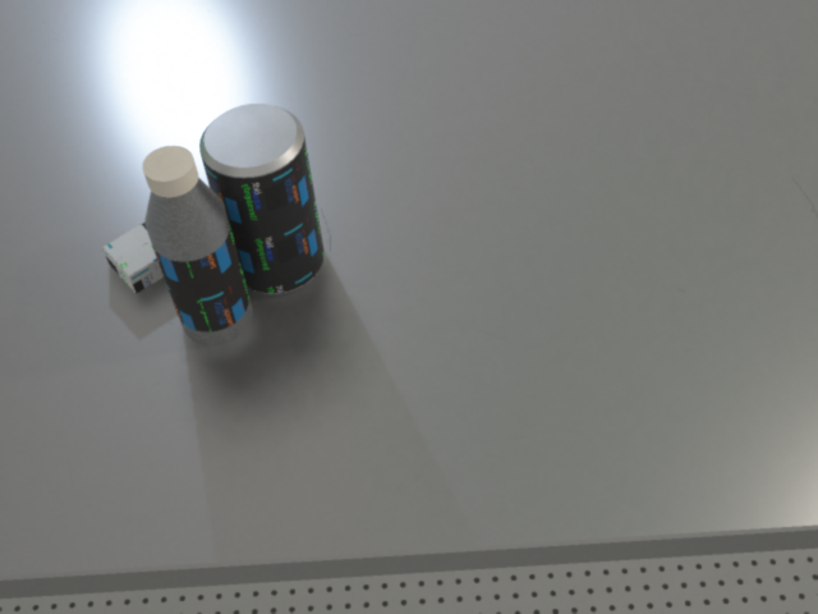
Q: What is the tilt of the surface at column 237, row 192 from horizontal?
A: Around 90°.
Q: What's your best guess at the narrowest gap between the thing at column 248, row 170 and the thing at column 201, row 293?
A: Around 4 mm.
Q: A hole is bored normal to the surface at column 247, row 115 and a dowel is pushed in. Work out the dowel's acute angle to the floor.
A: Around 90°.
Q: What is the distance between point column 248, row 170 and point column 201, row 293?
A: Around 86 mm.
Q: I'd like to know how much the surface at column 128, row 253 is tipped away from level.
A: Around 0°.
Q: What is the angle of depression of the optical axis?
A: Around 52°.
